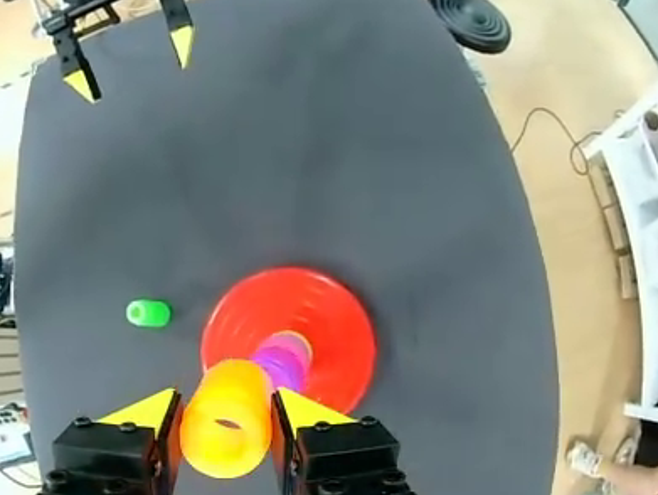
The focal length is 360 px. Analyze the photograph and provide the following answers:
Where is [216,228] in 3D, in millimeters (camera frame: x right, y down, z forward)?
(-120, -21, 369)

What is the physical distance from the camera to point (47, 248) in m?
0.358

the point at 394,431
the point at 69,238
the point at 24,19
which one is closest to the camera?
the point at 394,431

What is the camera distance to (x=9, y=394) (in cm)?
42.1

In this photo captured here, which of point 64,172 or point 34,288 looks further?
point 64,172

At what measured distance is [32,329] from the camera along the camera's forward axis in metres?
0.334

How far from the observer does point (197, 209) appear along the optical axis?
1.226 feet

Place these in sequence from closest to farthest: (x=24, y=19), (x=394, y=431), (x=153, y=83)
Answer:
(x=394, y=431) < (x=153, y=83) < (x=24, y=19)

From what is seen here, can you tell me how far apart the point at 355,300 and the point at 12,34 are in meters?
2.748

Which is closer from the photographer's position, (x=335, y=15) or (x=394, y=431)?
(x=394, y=431)

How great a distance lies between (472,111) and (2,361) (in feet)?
2.887

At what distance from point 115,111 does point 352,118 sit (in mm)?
318

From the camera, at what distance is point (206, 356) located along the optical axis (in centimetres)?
32.0

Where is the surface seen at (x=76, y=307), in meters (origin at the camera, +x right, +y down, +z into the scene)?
(-0.298, 0.071, 0.344)

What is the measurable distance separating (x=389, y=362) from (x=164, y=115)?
1.302 feet

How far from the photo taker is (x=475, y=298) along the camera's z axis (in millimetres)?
360

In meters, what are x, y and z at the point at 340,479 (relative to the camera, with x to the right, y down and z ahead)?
(0.006, 0.053, 0.070)

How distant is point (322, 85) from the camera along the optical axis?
0.410 m

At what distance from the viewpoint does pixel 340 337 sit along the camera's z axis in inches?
12.95

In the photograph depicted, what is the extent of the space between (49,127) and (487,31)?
1232 mm

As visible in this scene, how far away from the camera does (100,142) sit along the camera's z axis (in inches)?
15.40

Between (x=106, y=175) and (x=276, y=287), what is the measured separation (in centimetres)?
26.5

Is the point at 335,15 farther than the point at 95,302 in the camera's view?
Yes
